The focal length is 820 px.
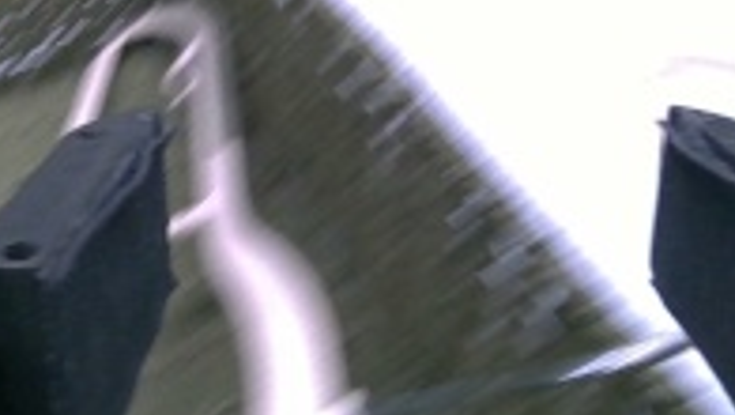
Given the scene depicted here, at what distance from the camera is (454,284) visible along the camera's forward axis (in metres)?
0.214

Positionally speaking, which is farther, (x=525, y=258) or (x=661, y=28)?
(x=661, y=28)

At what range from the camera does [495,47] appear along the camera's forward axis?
1.226 feet

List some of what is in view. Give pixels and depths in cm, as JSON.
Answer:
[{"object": "basket wall", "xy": [359, 213], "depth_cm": 25.3}]

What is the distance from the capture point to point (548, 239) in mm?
164

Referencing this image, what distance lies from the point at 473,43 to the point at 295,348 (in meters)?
0.173

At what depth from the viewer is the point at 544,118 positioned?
346 mm

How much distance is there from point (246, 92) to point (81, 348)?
0.241 metres

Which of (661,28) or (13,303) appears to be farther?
(661,28)

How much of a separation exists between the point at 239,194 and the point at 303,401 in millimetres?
86

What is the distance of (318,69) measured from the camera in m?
0.234

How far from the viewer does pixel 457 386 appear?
0.243 meters

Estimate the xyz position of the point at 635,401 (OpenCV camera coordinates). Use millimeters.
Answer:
(50, 36, 161)

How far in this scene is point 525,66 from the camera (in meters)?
0.366

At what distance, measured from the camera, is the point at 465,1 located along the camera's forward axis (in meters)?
0.394

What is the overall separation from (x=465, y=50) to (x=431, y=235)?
18.0 centimetres

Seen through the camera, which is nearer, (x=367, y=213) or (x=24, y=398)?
(x=24, y=398)

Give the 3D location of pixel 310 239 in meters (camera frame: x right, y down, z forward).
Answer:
(-0.021, 0.011, 0.298)
